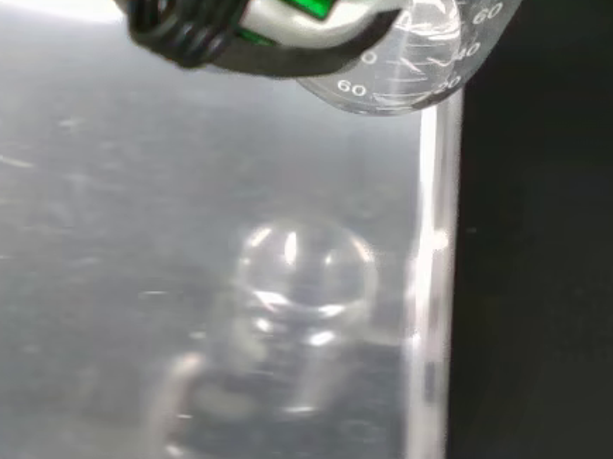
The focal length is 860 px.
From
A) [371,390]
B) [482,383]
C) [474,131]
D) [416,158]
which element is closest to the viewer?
[371,390]

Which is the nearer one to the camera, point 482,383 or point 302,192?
point 302,192

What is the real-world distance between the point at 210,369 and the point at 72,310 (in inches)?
1.53

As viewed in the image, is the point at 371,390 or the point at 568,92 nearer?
the point at 371,390

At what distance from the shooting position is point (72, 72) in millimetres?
259

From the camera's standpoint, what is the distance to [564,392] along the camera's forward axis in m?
0.301

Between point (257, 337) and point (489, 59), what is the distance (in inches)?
7.35

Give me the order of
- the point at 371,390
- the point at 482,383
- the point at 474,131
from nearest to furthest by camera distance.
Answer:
the point at 371,390 < the point at 482,383 < the point at 474,131

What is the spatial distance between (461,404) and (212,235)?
0.113 m

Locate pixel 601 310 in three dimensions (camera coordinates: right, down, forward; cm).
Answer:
(11.0, 3.0, 31.6)

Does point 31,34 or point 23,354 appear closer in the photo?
point 23,354

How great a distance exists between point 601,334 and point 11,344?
20.3 cm

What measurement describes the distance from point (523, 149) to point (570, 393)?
10.0 cm

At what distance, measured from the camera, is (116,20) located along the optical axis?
269 millimetres

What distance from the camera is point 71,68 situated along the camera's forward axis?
0.260m

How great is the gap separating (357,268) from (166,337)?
0.177ft

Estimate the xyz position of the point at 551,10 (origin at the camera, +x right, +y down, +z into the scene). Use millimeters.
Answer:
(107, -96, 373)

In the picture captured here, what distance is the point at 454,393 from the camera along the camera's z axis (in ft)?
0.971

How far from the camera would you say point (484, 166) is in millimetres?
336

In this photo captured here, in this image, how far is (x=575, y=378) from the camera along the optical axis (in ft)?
0.996

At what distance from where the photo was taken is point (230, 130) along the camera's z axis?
0.838ft

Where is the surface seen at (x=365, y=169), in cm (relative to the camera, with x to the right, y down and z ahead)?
(1.7, -1.8, 25.0)

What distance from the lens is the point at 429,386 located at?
0.220 metres
